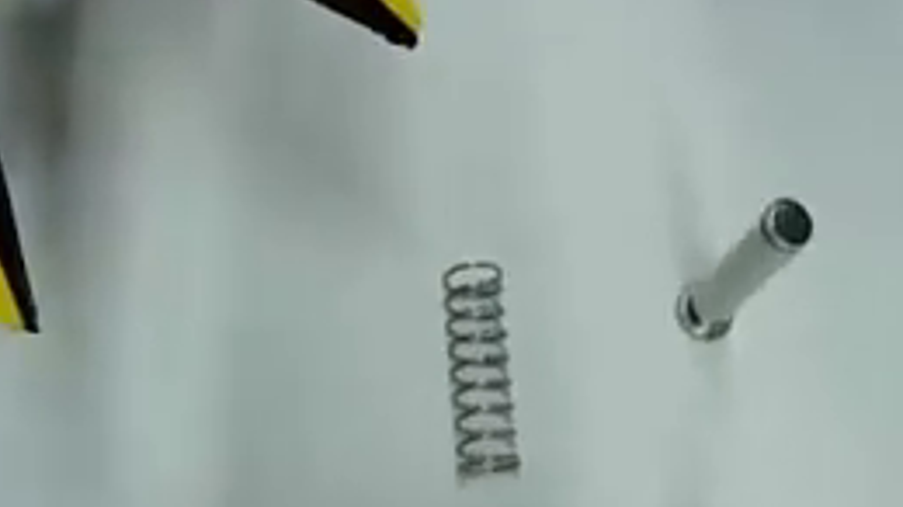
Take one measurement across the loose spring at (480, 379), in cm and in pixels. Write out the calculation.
Actual size ≈ 5.8 cm
Opposite edges: (471, 261), (489, 476)
Size in pixels = √((489 - 471)² + (476 - 261)²) = 216 px
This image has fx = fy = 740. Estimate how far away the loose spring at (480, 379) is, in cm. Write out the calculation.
Distance from the camera = focal length × actual size / size in pixels = 740 × 5.8 / 216 = 19.9 cm
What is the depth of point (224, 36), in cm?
23.5
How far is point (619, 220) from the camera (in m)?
0.202
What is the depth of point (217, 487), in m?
0.180
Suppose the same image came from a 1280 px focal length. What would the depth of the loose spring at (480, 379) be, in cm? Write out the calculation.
Distance from the camera = focal length × actual size / size in pixels = 1280 × 5.8 / 216 = 34.4 cm
